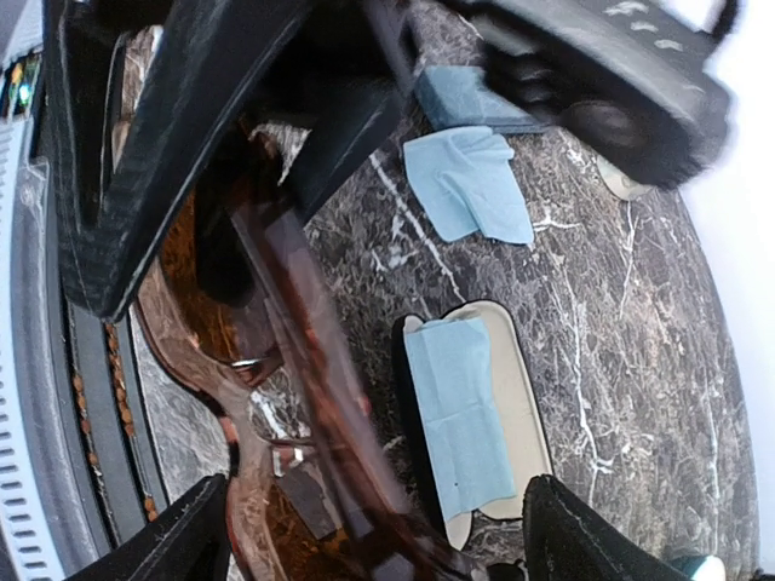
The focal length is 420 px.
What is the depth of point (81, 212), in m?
0.064
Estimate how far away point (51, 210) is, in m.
0.230
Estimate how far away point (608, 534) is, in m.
0.060
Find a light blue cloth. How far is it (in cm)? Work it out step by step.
Pixel: (458, 170)
Endpoints: (451, 130), (476, 230)
Size in pixels = sqrt((476 - 451)^2 + (230 - 130)^2) = 103 px
Physical size ≈ 8.8 cm
Distance = focal length * physical size / size in pixels = 420 * 8.8 / 103 = 35.9 cm
